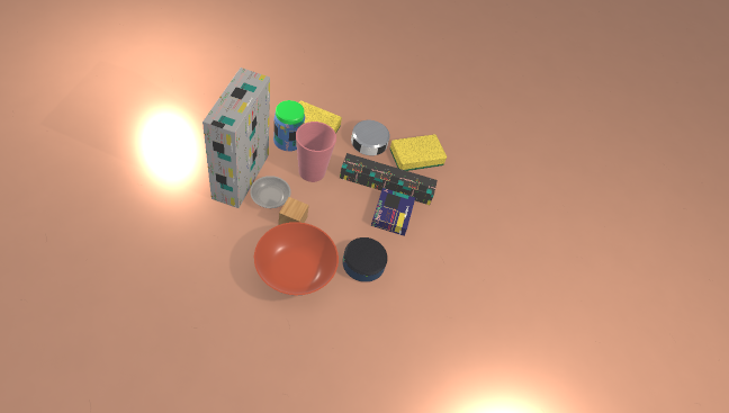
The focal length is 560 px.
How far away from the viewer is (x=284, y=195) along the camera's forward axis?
3.835 ft

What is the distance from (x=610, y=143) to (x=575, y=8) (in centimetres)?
57.0

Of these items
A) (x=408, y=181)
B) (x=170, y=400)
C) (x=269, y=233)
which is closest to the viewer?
(x=170, y=400)

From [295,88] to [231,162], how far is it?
1.326 ft

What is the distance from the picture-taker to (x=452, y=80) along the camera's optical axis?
1.472 meters

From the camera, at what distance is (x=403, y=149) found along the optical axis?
1.263 meters

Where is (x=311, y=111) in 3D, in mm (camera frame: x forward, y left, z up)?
(1286, 122, 216)

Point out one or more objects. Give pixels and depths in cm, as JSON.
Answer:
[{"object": "box", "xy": [387, 178], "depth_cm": 119.6}, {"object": "jar", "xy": [287, 124], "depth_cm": 117.6}, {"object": "can", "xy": [370, 137], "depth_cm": 126.2}]

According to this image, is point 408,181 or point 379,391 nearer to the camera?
point 379,391

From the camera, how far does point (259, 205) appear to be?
1.129m

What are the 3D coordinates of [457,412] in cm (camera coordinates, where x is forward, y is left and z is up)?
(96.6, -15.9, -35.3)

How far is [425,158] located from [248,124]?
424 mm

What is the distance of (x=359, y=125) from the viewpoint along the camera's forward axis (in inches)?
50.34

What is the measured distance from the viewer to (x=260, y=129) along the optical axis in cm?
110.5

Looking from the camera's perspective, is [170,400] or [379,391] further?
[379,391]

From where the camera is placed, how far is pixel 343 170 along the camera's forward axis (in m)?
1.201

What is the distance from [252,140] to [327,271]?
11.39 inches

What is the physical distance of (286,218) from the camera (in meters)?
1.104
